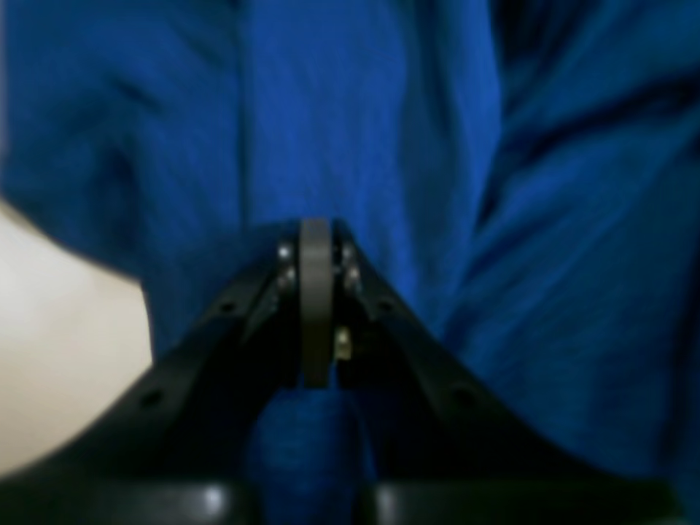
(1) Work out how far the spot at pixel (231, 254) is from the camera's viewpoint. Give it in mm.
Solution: roughly 122 mm
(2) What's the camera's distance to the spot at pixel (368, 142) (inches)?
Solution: roughly 5.6 in
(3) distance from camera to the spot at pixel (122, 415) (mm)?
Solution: roughly 54 mm
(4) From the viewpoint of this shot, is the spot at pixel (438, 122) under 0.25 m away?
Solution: yes
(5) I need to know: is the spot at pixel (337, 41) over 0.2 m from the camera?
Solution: no
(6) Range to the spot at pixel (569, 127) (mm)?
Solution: roughly 164 mm
